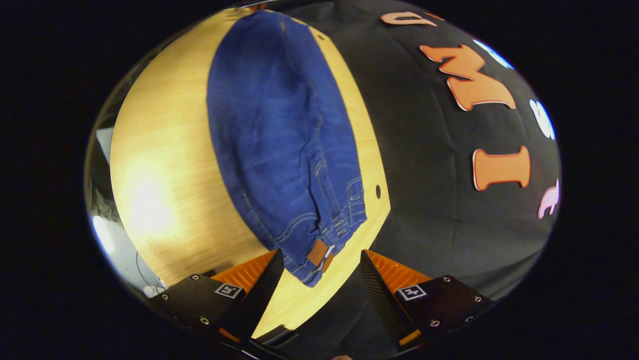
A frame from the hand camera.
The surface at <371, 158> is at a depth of 48.0 cm.
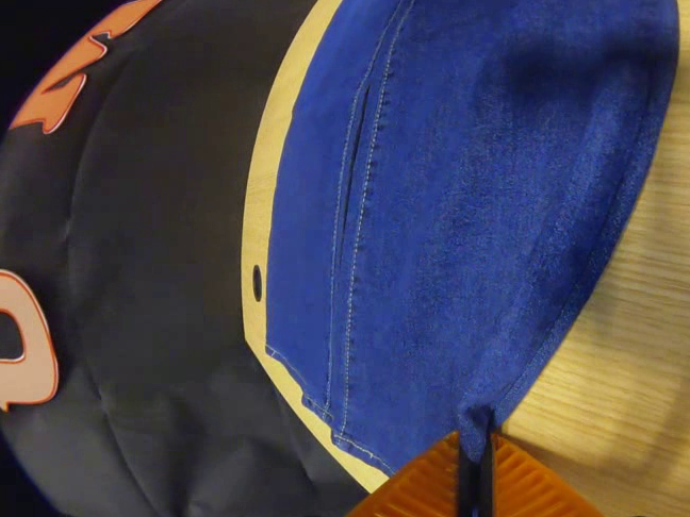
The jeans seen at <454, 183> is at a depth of 12.6 cm.
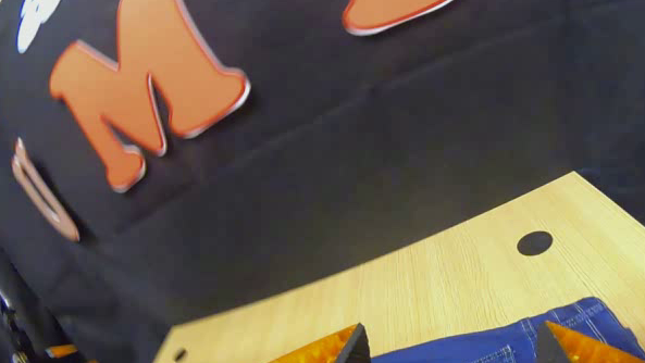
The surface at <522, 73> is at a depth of 42.4 cm.
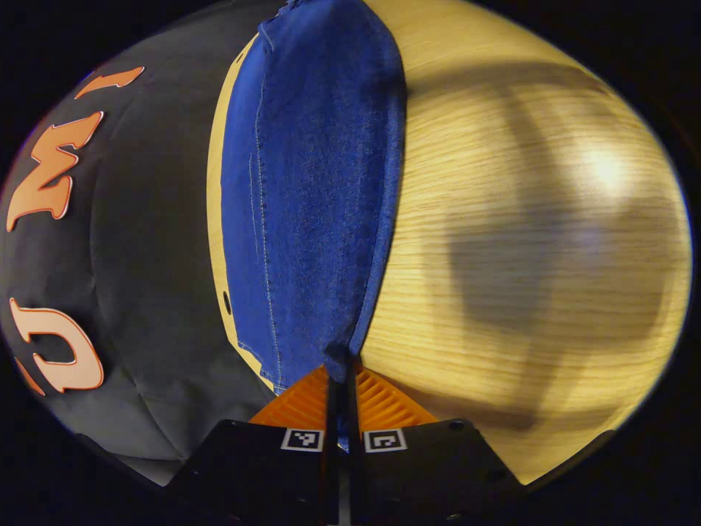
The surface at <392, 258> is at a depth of 9.9 cm.
